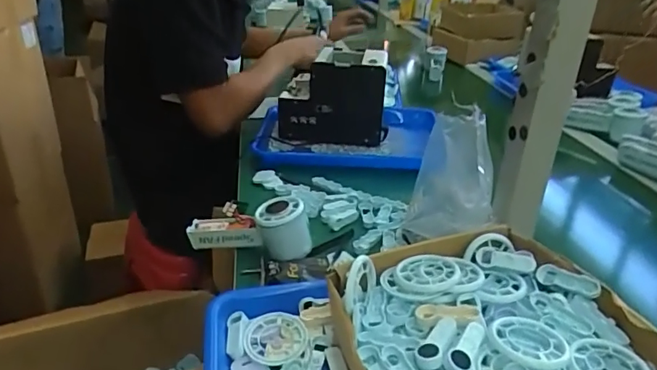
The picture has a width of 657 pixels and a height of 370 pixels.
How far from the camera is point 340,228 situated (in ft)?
2.053

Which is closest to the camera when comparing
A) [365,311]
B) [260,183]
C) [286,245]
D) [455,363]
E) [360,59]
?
[455,363]

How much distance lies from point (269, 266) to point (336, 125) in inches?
14.76

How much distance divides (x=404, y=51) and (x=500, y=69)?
56.6 centimetres

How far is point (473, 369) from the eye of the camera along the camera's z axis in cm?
34.2

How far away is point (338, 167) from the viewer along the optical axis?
767mm

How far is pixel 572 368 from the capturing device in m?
0.342

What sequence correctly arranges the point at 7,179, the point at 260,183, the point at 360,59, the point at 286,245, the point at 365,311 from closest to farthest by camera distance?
the point at 365,311
the point at 286,245
the point at 260,183
the point at 360,59
the point at 7,179

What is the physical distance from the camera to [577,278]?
40.8 cm

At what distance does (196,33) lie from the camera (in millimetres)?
816

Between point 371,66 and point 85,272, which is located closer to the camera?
point 371,66

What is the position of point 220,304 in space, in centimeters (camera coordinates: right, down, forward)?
(-10.1, 11.2, 45.7)

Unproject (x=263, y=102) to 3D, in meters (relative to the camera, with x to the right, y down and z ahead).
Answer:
(-0.124, -0.159, 0.939)

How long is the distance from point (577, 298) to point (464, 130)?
0.673 ft

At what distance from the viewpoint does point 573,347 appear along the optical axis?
36.1 centimetres

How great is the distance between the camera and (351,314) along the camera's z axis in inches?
15.42

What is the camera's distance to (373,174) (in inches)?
30.50

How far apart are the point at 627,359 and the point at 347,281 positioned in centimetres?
21.2

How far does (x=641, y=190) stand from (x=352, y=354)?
0.652m

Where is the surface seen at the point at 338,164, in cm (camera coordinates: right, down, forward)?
(1.6, -3.1, 76.5)

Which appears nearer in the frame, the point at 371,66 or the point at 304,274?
the point at 304,274

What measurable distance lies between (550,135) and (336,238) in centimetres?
26.9

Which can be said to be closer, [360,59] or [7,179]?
[360,59]
